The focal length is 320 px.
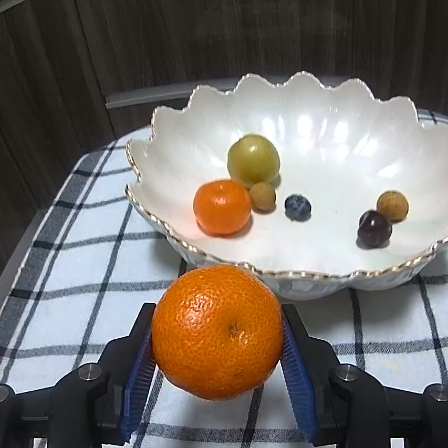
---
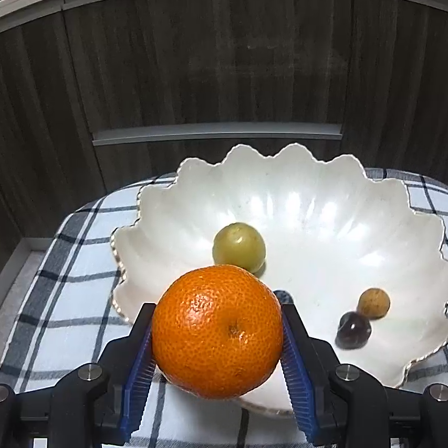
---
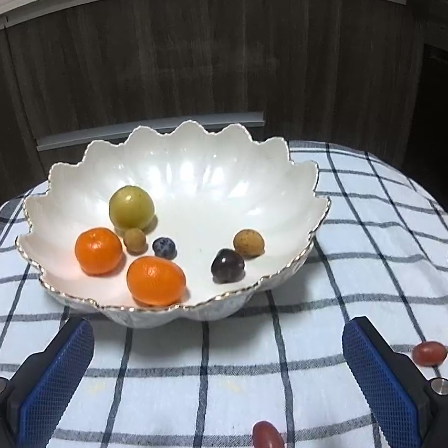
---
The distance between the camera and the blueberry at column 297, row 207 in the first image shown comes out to 25.0 cm.
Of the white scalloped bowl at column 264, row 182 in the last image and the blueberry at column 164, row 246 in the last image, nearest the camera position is the blueberry.
